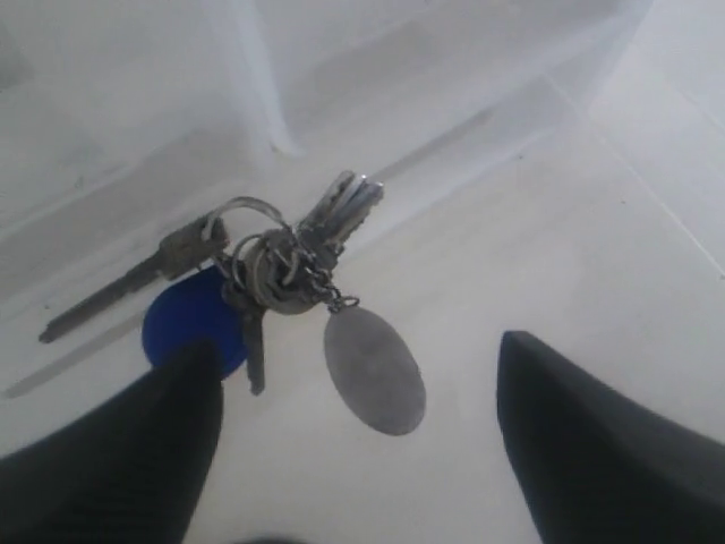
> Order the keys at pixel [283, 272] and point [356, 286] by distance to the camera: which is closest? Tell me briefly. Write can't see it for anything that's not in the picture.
Should be the keys at pixel [283, 272].
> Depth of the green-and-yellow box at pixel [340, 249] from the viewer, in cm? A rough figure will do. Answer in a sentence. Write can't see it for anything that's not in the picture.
can't see it
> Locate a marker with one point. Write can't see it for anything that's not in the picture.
can't see it
